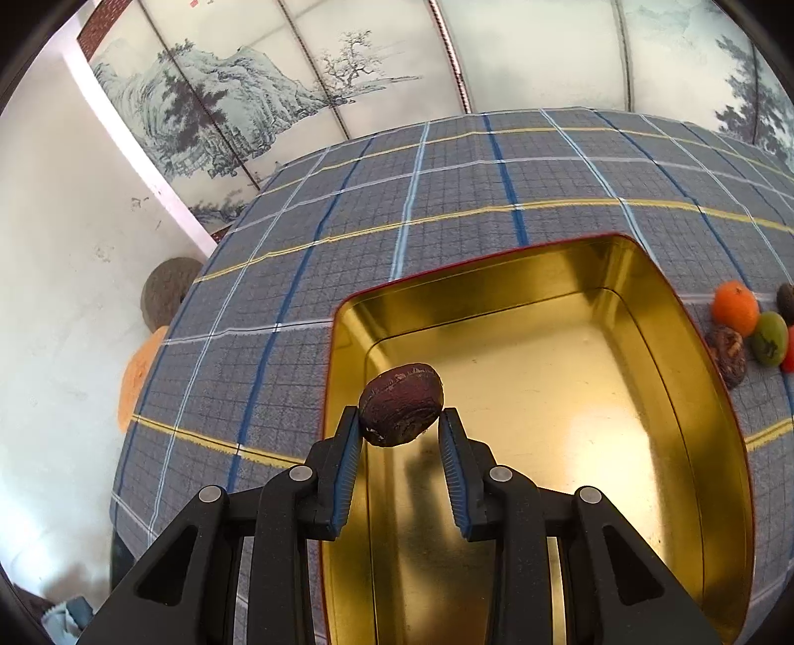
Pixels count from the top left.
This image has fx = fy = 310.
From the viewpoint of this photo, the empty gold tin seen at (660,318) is 114 mm away.
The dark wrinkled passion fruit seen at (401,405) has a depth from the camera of 104 mm.
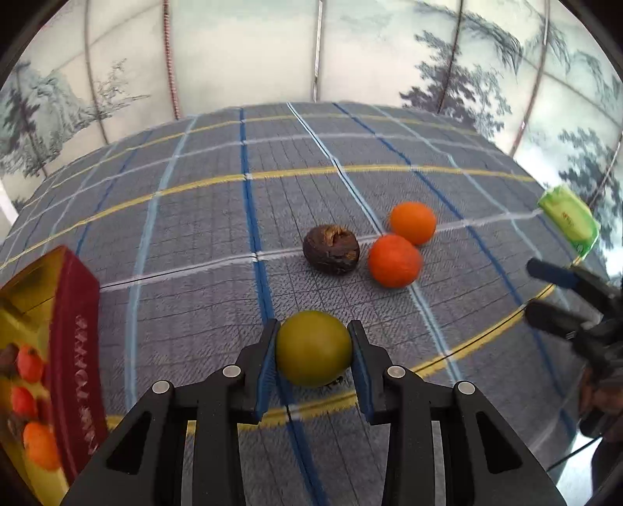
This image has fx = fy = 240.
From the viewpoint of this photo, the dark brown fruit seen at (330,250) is 149 mm away.
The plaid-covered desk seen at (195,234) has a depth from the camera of 183 mm.
